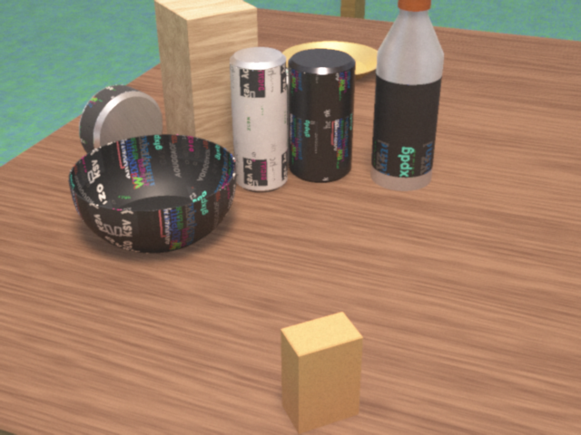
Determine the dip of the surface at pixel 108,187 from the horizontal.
Approx. 60°.
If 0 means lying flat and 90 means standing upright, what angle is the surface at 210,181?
Approx. 60°.
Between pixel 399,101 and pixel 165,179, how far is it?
Approx. 23.9 cm.
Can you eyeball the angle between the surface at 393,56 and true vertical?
Approx. 26°.
